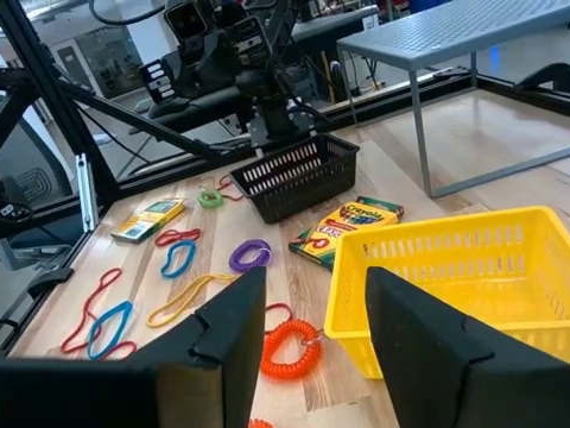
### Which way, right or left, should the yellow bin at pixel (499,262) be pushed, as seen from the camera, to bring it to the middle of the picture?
Left

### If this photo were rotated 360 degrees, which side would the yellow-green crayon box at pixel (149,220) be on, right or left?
Left

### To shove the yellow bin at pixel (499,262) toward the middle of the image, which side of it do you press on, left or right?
Right

